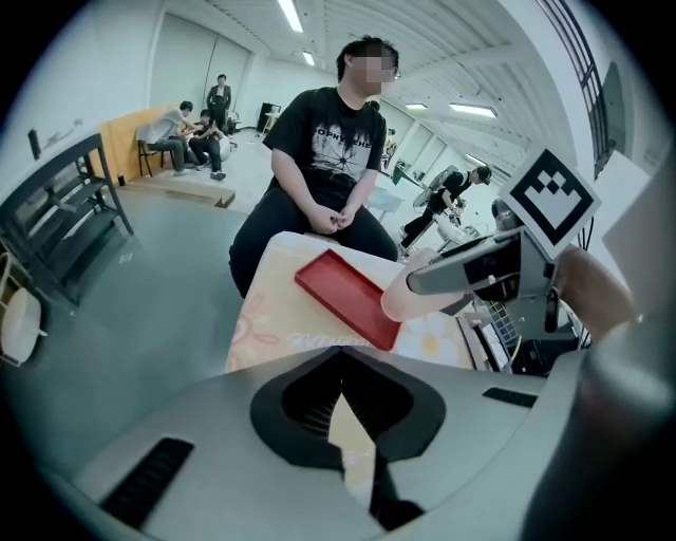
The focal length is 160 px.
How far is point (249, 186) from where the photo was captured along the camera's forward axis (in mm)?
1898

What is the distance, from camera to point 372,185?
2.257 feet

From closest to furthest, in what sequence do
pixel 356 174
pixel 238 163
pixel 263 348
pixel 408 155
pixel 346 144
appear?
pixel 263 348
pixel 346 144
pixel 356 174
pixel 238 163
pixel 408 155

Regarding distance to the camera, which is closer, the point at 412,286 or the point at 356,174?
the point at 412,286

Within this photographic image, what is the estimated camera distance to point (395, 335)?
0.25 meters

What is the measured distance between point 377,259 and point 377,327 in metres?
0.18

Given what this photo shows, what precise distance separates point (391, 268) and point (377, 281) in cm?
7.2

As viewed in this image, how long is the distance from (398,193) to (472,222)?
4713 mm

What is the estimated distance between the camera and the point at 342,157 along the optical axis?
569 mm

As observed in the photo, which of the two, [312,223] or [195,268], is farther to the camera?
[195,268]

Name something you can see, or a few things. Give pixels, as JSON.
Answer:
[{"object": "cup", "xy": [411, 298]}]

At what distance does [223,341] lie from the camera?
634 mm

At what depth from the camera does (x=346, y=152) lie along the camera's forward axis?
1.844 ft

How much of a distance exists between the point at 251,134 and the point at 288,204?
5.40m

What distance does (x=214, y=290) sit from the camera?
0.76m

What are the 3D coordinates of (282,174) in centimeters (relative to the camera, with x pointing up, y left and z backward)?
(33.6, 20.2, -50.1)

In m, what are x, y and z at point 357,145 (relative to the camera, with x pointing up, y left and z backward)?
(0.514, -0.075, -0.560)

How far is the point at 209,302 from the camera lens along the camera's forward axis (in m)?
0.71
